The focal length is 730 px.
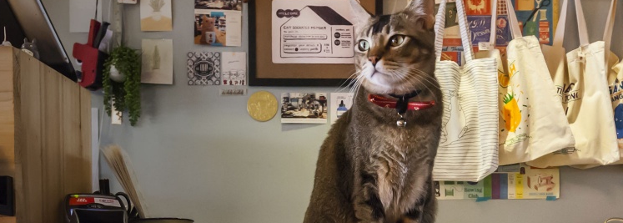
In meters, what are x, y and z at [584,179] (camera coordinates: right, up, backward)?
(0.86, -0.21, -2.38)

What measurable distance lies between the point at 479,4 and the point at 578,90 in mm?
406

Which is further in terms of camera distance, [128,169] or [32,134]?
[128,169]

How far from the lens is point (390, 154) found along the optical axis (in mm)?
1219

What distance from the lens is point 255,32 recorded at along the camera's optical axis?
7.65 ft

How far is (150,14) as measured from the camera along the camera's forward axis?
2.32m

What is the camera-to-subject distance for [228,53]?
233 cm

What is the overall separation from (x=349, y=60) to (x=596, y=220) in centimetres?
93

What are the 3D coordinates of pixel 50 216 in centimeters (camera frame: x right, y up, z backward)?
(-42, -17, -116)

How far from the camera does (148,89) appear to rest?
232 centimetres

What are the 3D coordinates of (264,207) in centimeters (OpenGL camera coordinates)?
(-15, -30, -231)

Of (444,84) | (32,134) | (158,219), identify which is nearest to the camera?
(32,134)

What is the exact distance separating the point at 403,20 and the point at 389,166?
0.25 meters

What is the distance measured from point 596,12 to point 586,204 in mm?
623

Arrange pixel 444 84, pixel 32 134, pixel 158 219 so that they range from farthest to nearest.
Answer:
pixel 444 84, pixel 158 219, pixel 32 134

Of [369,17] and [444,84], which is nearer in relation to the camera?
[369,17]

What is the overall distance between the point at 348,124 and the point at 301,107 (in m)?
1.01

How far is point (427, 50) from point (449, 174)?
1.01m

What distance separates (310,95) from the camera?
7.65 feet

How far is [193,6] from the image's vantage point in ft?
7.68

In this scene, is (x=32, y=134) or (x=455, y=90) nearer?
(x=32, y=134)

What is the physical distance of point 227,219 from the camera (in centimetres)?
230

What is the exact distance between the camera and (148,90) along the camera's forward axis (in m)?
2.31
